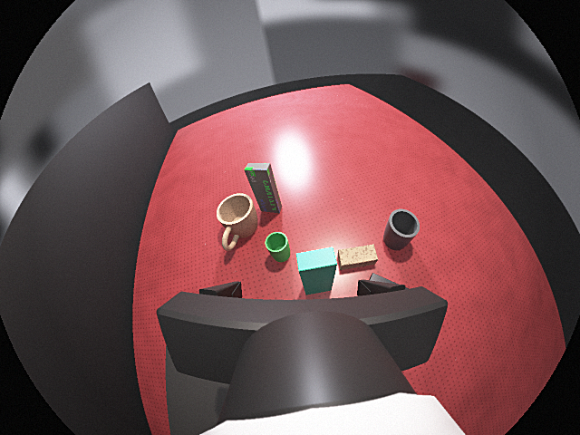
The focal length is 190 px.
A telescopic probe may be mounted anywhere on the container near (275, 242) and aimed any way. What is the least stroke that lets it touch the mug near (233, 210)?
5.0 centimetres.
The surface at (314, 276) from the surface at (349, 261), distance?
9.6 centimetres.
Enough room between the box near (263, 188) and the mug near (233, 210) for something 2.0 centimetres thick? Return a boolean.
False
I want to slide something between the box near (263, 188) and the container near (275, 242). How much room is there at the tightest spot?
7.2 centimetres.
